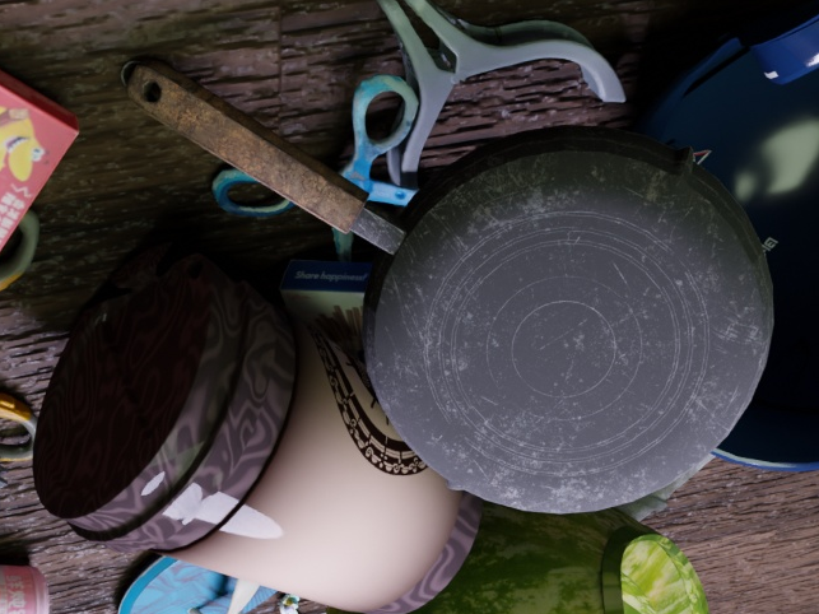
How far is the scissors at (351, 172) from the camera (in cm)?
64.0
